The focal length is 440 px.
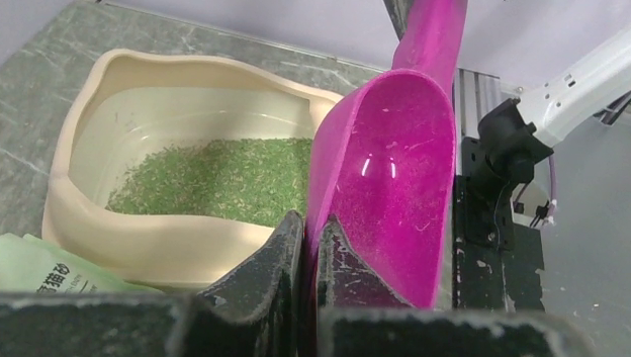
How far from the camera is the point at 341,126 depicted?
0.147 meters

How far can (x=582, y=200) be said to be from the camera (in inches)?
25.93

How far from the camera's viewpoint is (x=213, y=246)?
39.8 centimetres

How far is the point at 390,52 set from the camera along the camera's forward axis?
32.34 inches

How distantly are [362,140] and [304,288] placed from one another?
0.299ft

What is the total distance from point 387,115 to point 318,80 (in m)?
0.595

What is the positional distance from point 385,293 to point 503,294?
52.7cm

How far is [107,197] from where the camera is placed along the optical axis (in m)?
0.549

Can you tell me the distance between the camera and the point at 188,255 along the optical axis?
1.321 ft

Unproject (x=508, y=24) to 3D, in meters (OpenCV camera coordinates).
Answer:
(0.336, -0.268, 0.739)

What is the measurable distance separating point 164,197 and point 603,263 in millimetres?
601

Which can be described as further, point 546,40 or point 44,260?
point 546,40

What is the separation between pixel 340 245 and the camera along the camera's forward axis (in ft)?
0.365

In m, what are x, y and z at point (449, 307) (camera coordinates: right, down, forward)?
(0.162, 0.157, 0.523)

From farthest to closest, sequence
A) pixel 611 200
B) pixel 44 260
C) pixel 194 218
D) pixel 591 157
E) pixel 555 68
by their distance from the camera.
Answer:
1. pixel 555 68
2. pixel 591 157
3. pixel 611 200
4. pixel 194 218
5. pixel 44 260

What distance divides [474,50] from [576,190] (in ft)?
1.006

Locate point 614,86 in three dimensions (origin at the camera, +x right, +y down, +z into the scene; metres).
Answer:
(0.322, -0.099, 0.452)

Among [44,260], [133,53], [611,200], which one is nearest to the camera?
[44,260]

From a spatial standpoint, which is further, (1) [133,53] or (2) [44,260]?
(1) [133,53]

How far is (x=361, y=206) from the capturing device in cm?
17.8

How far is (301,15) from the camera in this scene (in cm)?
79.9

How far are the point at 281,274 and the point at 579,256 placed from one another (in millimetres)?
634

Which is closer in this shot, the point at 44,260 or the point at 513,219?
the point at 44,260
